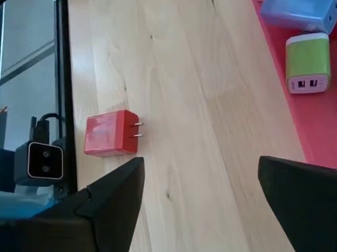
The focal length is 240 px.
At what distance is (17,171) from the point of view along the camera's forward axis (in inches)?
11.07

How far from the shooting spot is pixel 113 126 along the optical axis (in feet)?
0.889

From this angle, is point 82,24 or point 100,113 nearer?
point 100,113

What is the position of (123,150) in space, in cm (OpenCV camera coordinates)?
(-4.8, 2.6, 26.2)

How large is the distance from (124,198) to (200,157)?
16.6 centimetres

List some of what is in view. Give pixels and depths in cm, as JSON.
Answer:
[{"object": "green block", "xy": [308, 63], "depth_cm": 18.4}]

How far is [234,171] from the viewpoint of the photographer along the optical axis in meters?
0.221

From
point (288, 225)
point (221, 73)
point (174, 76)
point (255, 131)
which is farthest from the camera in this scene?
point (174, 76)

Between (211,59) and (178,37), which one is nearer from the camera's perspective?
(211,59)

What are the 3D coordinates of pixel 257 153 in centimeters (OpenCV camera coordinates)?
(8.1, 2.5, 21.6)

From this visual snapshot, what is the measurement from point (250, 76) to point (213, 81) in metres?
0.038

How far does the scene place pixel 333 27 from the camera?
196 millimetres

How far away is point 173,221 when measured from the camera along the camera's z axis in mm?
236

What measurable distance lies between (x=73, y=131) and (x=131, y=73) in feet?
0.385

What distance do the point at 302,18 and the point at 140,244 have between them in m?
0.251

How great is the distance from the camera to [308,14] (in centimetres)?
17.9

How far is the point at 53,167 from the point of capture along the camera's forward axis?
0.984 feet

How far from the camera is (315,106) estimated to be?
0.203 meters
